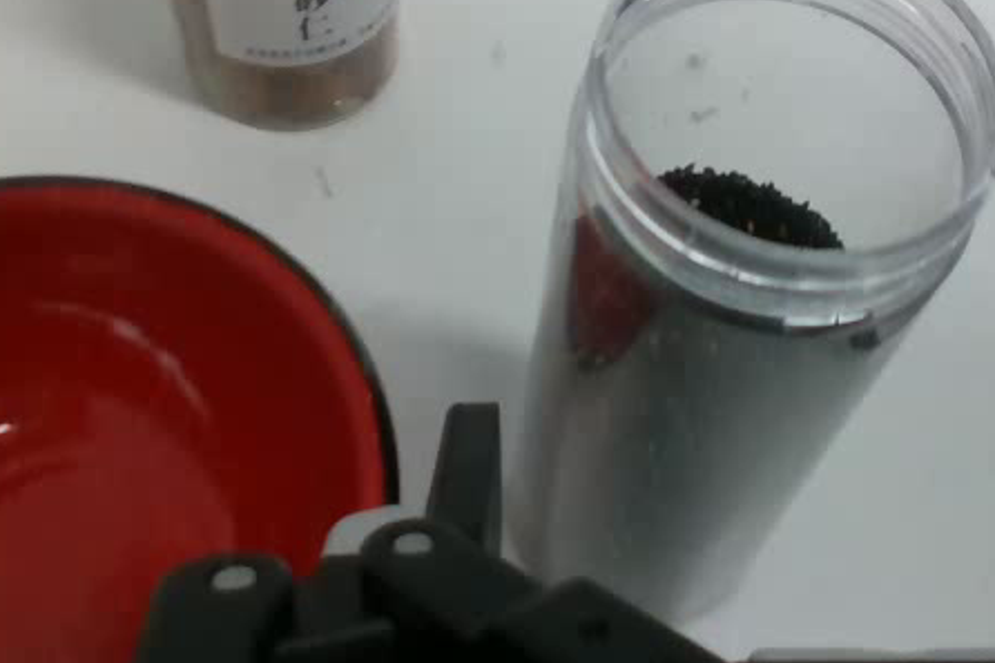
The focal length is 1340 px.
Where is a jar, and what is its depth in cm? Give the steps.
Position in the image: (759, 356)
Edge pixels: (557, 202), (909, 332)
Size in pixels = √((909 − 557)² + (332 − 202)²) = 375 px
True size ≈ 5.8 cm
Depth = focal length × true size / size in pixels = 1340 × 5.8 / 375 = 20.7 cm
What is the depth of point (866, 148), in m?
0.223
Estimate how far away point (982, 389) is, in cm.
37.3
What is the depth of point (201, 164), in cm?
38.4
